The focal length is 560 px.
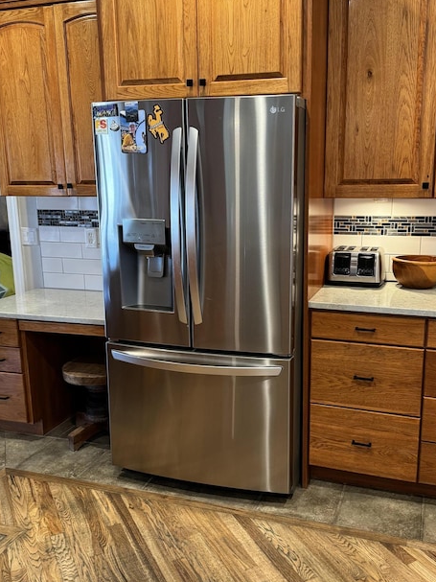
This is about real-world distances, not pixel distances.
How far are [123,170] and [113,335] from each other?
749 mm

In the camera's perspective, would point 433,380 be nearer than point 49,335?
Yes

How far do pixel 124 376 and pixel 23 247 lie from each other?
1.42 metres

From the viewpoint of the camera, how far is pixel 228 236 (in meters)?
2.28

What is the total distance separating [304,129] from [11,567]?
2037 mm

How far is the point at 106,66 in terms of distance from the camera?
2511 mm

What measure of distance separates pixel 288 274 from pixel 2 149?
1877 millimetres

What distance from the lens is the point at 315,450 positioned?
256 cm

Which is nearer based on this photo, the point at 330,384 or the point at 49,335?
the point at 330,384

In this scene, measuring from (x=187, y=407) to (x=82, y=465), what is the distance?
0.78 meters

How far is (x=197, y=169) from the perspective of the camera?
88.9 inches

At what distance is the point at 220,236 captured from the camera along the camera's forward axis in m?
2.29

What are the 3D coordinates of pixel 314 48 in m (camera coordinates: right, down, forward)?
(0.40, -1.00, 2.29)

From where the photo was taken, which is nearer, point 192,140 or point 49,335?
point 192,140

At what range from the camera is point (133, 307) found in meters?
2.54

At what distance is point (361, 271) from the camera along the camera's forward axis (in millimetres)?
2677

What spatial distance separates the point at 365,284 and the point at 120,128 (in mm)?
1331

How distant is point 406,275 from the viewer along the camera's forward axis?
104 inches

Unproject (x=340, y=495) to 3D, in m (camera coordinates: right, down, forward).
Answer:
(0.56, 0.94, 2.53)

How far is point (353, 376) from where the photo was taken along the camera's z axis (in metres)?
2.43

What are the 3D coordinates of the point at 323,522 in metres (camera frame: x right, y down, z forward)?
(0.45, 0.98, 2.34)
